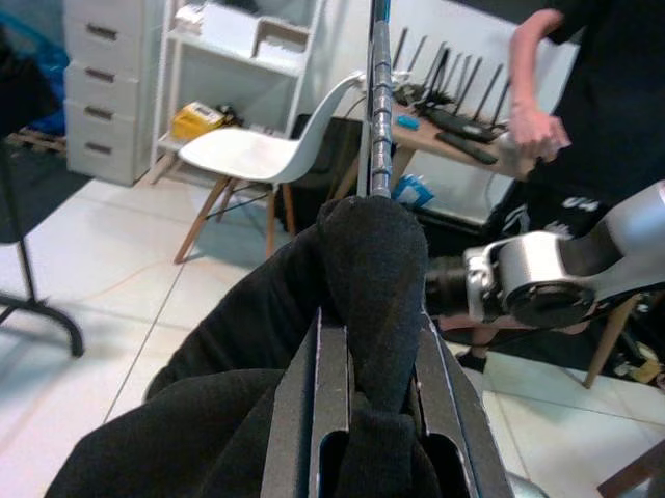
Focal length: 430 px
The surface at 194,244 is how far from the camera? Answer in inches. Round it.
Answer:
63in
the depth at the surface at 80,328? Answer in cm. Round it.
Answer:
114cm
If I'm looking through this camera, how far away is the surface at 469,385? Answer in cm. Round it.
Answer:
7cm
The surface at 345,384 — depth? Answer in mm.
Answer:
72mm
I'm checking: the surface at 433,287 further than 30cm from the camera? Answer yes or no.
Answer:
yes
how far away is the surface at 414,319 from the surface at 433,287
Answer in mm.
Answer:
319mm
